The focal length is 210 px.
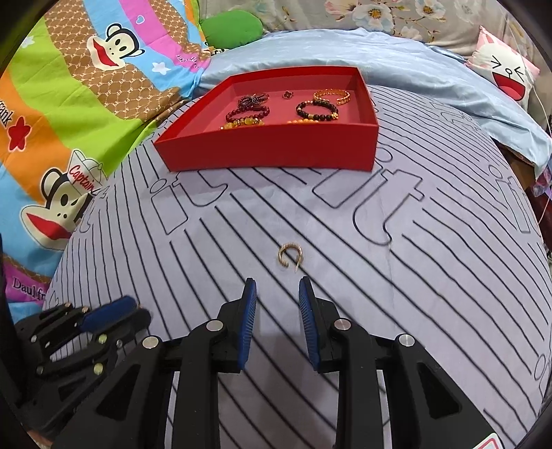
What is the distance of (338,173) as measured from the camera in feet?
0.62

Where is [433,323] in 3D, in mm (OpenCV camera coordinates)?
(104, 61, 104)

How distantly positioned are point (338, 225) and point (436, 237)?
8.4 centimetres

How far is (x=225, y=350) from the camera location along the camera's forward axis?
0.07m

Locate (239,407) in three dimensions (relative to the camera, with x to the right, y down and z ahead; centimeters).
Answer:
(-2.4, 11.1, 10.0)

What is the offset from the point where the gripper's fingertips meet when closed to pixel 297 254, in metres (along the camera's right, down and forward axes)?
(0.014, -0.021, 0.025)

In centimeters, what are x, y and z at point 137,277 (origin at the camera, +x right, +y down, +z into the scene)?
(-13.3, 4.3, 16.9)

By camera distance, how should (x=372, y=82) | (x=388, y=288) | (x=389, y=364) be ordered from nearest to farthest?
1. (x=389, y=364)
2. (x=388, y=288)
3. (x=372, y=82)

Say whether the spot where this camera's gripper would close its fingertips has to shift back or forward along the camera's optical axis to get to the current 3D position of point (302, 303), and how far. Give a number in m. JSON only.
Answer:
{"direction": "back", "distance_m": 0.020}

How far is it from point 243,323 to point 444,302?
0.439ft

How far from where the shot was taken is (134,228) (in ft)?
0.67

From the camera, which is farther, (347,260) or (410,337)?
(347,260)

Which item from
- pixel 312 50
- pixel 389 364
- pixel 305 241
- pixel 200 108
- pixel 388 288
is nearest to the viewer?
pixel 389 364

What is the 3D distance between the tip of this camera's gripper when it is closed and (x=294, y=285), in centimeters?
1.6

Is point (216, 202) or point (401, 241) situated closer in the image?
point (401, 241)

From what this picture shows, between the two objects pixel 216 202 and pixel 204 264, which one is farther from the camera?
pixel 216 202

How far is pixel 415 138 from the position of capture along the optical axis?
205 millimetres

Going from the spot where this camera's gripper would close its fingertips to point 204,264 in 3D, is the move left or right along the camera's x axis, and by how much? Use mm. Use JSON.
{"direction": "left", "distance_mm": 59}

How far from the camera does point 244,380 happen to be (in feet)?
0.36

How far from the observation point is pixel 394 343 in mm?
65

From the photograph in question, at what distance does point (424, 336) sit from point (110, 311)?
0.23 m

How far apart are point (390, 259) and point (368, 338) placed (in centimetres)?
8.7

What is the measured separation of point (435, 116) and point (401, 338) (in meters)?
0.35

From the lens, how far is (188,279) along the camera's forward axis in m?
0.16

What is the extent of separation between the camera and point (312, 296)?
100mm

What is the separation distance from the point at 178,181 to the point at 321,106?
9.00 inches

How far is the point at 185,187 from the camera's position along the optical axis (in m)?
0.22
